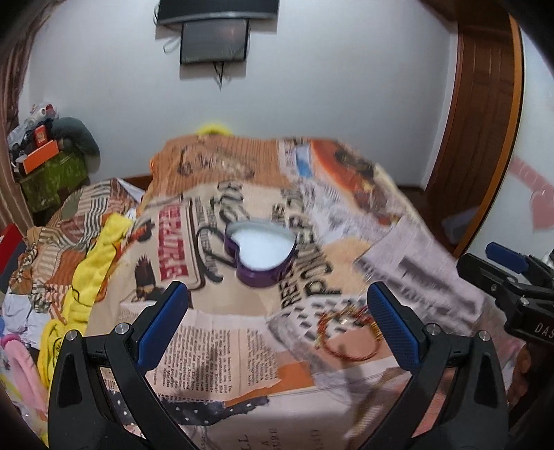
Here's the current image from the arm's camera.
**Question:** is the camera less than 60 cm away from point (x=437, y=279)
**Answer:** Yes.

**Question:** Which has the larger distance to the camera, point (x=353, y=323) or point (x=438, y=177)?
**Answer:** Point (x=438, y=177).

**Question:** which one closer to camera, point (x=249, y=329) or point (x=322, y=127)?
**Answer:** Point (x=249, y=329).

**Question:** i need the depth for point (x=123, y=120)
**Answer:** 102.9 cm.

